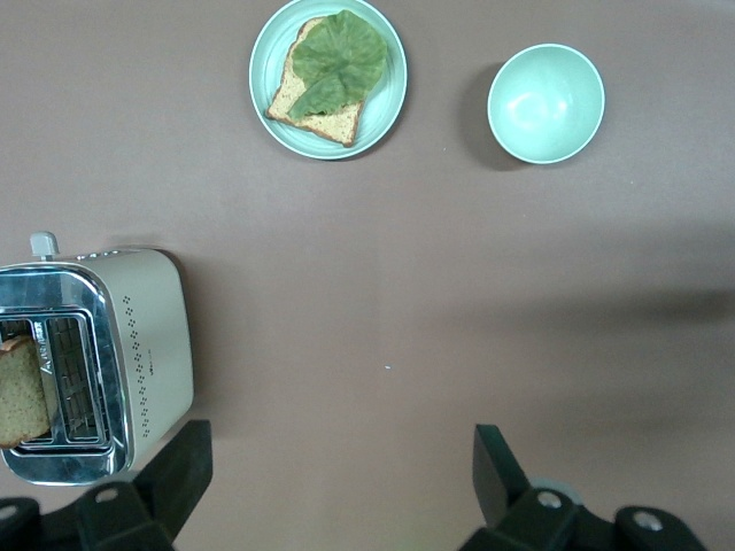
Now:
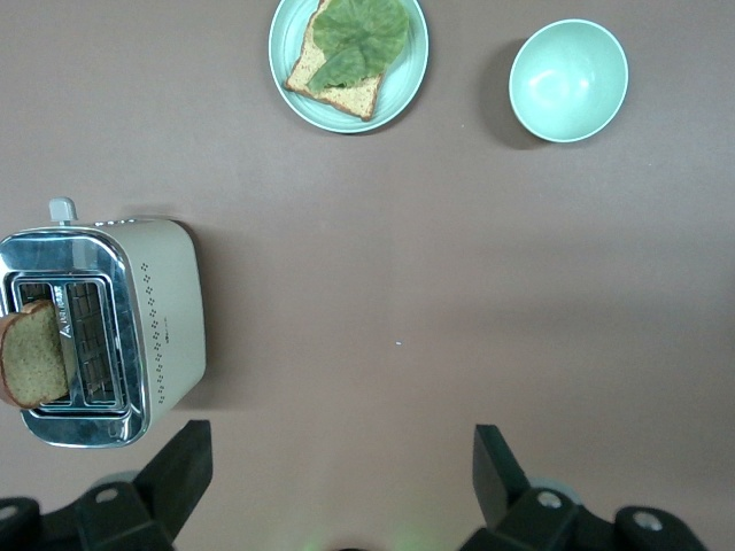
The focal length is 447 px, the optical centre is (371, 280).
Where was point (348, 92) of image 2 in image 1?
[329, 119]
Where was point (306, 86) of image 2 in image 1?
[286, 115]
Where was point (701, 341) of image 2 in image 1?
[691, 357]
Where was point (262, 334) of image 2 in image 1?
[250, 361]
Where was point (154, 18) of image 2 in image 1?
[136, 52]
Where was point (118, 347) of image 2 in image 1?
[100, 381]
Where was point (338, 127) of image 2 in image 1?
[320, 154]
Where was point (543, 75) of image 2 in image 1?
[522, 97]
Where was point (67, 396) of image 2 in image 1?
[48, 433]
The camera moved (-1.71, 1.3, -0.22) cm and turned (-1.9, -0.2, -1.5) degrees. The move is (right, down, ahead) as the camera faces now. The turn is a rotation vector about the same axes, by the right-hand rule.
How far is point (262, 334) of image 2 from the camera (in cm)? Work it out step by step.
Same point in image 1: (250, 361)
Lens distortion: small
Corrected for the turn = (250, 361) rotated by (1.9, 0.2, 1.5) degrees = (250, 343)
Shift in x = 250 - 262 = -12 px
Pixels from centre = 250 - 371 = -121 px
Depth = (focal length * move right - pixels from centre * move ahead) / shift = (447 * (-1.71) - (-121) * (-0.22)) / (-12) = (-764.37 - 26.62) / (-12) = -790.99 / (-12) = 65.9 cm
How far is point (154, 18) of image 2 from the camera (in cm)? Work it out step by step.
Same point in image 1: (136, 52)
Lens distortion: small
Corrected for the turn = (136, 52) rotated by (1.9, 0.2, 1.5) degrees = (140, 27)
Shift in x = 140 - 154 = -14 px
Pixels from centre = 140 - 371 = -231 px
Depth = (focal length * move right - pixels from centre * move ahead) / shift = (447 * (-1.71) - (-231) * (-0.22)) / (-14) = (-764.37 - 50.82) / (-14) = -815.19 / (-14) = 58.2 cm
